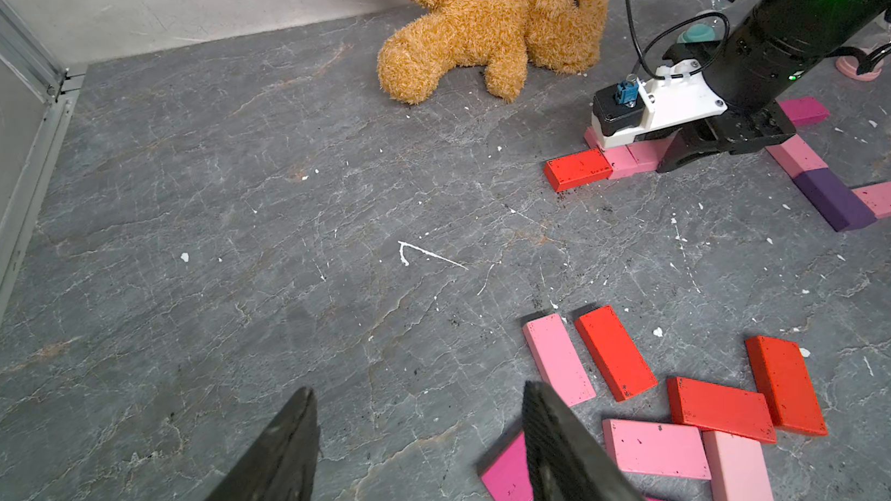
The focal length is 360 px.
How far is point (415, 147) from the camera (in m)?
0.401
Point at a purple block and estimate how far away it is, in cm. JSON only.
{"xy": [847, 214], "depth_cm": 32.8}
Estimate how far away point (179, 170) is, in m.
0.391
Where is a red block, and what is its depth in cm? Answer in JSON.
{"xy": [713, 406], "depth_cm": 25.0}
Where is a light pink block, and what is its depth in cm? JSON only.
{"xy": [648, 447], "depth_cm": 23.8}
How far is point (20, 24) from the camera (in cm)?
46.4
